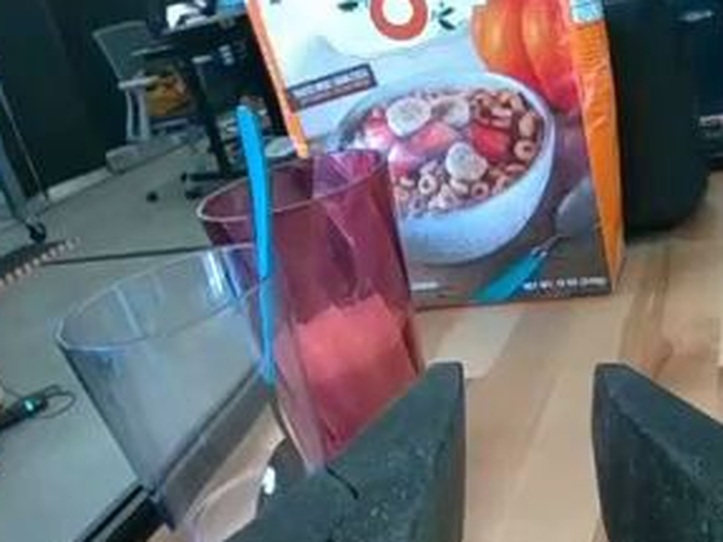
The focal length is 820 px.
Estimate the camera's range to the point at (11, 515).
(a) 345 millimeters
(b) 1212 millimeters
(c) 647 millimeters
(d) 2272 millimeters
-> d
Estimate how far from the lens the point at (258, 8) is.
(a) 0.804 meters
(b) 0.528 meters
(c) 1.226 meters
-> b
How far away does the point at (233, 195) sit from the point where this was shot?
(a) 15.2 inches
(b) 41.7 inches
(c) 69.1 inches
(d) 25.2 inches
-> a
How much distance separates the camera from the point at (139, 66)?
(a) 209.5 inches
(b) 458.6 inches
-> a
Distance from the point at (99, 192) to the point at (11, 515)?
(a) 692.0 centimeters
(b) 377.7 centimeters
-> b
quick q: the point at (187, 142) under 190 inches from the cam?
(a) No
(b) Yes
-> a
